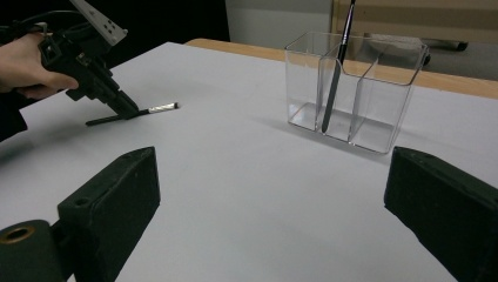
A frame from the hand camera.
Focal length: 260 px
(1) is the holder near 381,67 over 300 mm wide
Solution: No.
(2) What distance separates the black pen near 343,47 from the camera?
Solution: It's about 281 mm away.
